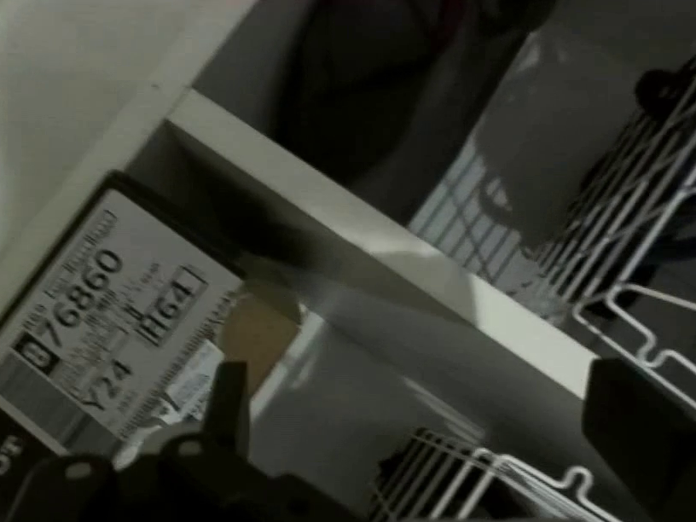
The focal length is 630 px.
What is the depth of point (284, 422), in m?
0.560
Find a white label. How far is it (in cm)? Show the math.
Pixel: (99, 333)
Edge pixels: (39, 421), (174, 231)
Span in pixels = sqrt((174 - 39)^2 + (421 - 231)^2) = 233 px
Real span: about 9.6 cm
Depth = focal length * real span / span in pixels = 630 * 9.6 / 233 = 26.0 cm
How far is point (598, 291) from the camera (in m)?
0.301
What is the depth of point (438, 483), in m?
0.325
